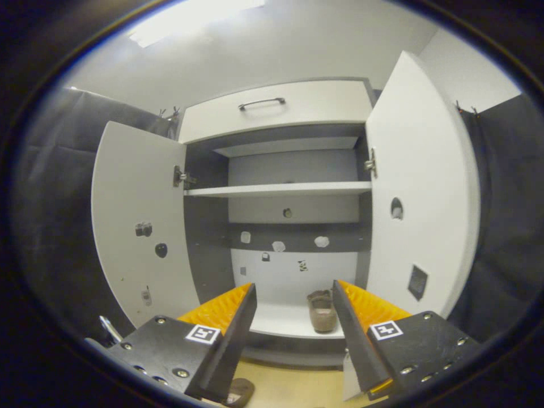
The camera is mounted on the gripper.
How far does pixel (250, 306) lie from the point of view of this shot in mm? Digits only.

123

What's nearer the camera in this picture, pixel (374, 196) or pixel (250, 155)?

pixel (374, 196)

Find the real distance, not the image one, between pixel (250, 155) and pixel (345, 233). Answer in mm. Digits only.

486

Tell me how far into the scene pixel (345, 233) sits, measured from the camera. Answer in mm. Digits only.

590

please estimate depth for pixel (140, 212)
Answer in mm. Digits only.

307

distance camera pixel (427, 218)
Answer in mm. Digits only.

120

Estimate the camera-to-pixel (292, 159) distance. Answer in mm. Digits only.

635

